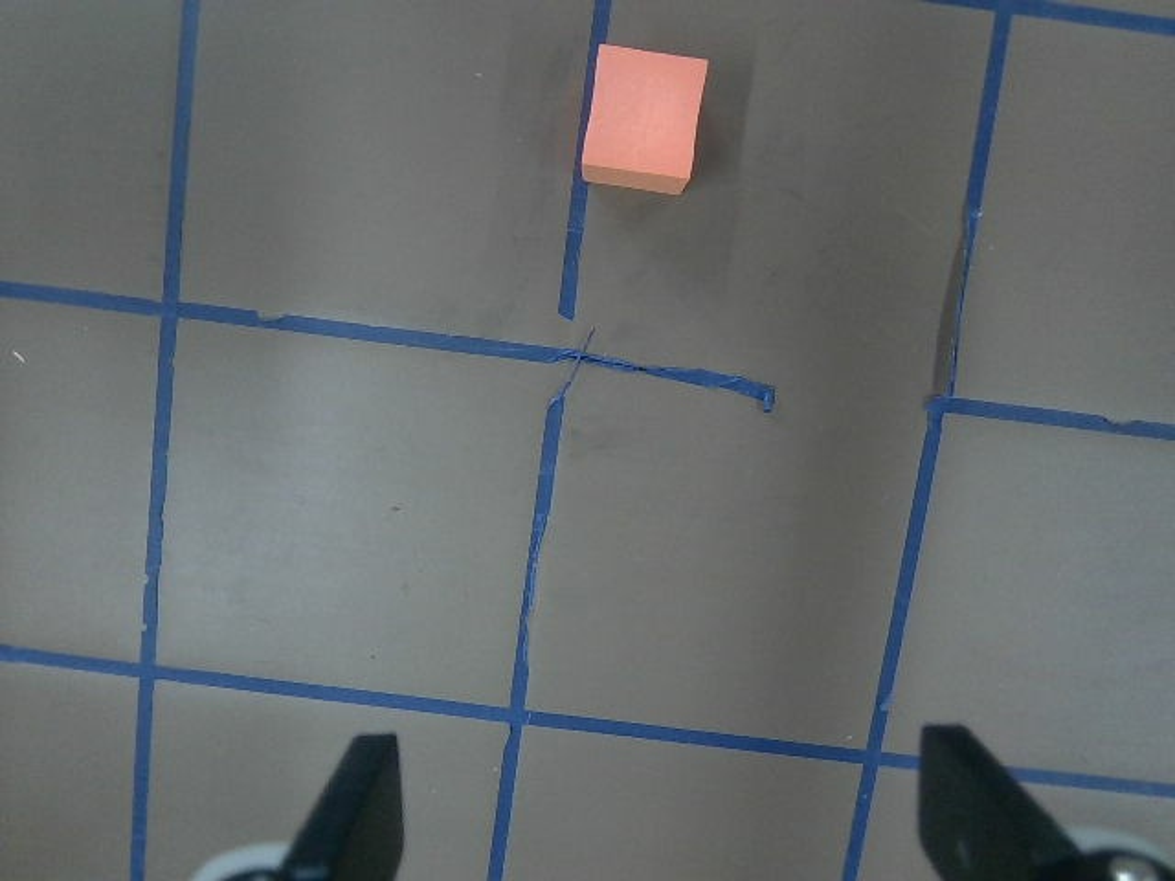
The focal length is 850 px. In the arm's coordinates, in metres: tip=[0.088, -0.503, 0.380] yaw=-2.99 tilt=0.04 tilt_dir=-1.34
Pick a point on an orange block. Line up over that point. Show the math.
Orange block: at (647, 96)
Going straight down, the gripper lands at: (614, 487)
Error right in the image ~ 0.021 m
Error up in the image ~ 0.219 m
Image right, in the arm's axes = (cos(yaw), sin(yaw)) = (cos(-2.99), sin(-2.99)) = (-0.989, -0.151)
Image up, in the arm's axes = (-sin(yaw), cos(yaw)) = (0.151, -0.989)
Move = error right * image right + error up * image up = 0.021 * (-0.989, -0.151) + 0.219 * (0.151, -0.989) = (0.012, -0.220) m
Goal = tip + move = (0.088, -0.503) + (0.012, -0.220) = (0.100, -0.723) m
Length of the move = sqrt(0.012**2 + (-0.220)**2) = 0.220 m
Lined up before moving (within 0.02 m)? 0.220 >= 0.02, so no
